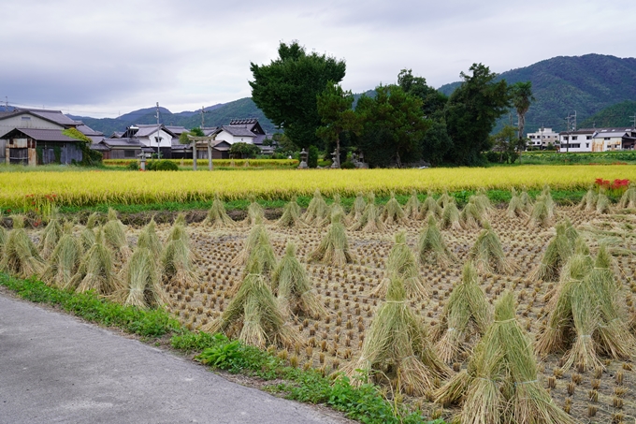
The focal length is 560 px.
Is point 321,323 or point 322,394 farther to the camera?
point 321,323

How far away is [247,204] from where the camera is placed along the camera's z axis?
1656 cm

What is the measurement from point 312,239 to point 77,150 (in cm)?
3214

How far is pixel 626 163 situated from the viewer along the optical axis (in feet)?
141

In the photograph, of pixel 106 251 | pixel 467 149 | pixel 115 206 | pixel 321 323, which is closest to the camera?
pixel 321 323

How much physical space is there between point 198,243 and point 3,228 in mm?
3643

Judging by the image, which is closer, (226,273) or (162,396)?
(162,396)

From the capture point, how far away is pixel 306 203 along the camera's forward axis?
1725cm

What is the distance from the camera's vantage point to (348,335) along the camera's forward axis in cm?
579

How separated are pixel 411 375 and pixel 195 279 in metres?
4.73

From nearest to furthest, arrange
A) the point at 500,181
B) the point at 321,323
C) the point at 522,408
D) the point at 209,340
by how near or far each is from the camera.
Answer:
the point at 522,408 < the point at 209,340 < the point at 321,323 < the point at 500,181

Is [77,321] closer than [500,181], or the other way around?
[77,321]

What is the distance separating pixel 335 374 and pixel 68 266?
5.02 metres

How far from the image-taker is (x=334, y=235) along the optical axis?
32.1ft

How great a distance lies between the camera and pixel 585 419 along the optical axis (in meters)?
3.95

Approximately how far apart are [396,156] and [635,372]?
36.0 meters

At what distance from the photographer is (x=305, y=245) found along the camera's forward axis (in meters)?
11.6

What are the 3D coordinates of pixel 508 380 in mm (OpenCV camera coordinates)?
(1322, 1170, 3893)

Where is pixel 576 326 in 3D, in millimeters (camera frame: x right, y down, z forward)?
(2400, 1059, 5199)

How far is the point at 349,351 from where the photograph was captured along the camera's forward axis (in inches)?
203

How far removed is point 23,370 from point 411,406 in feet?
10.5

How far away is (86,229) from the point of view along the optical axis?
29.8 feet

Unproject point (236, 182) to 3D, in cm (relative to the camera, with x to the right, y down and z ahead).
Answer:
(-285, -104, 1952)
